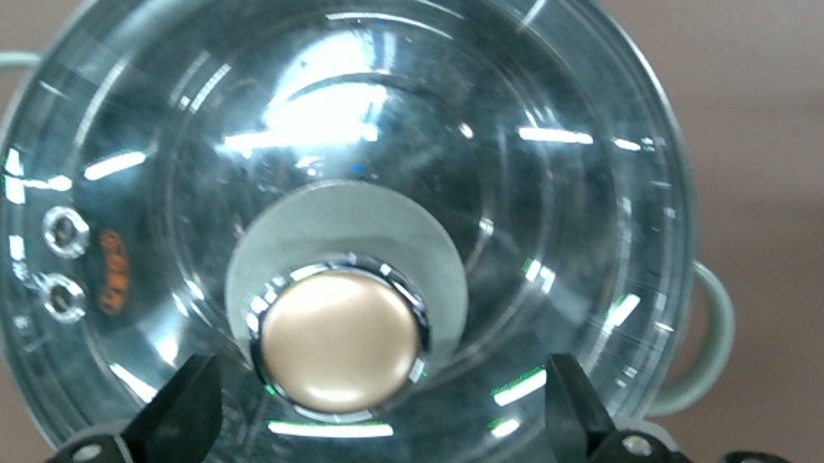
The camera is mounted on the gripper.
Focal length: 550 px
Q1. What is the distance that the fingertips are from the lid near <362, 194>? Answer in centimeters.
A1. 5.4

